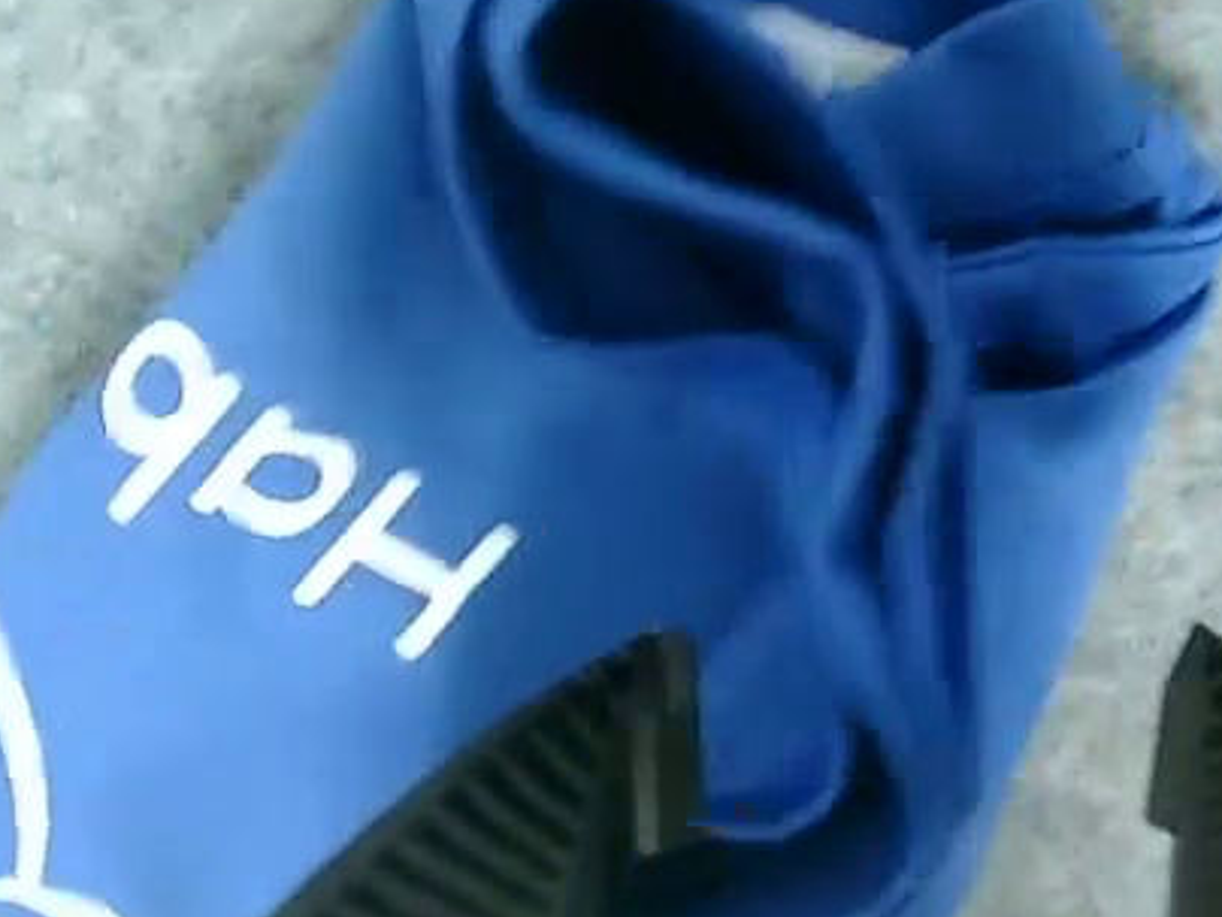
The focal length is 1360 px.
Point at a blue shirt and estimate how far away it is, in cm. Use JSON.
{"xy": [636, 410], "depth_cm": 15.0}
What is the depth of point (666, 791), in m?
0.119
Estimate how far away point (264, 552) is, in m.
0.152
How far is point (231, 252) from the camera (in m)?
0.144
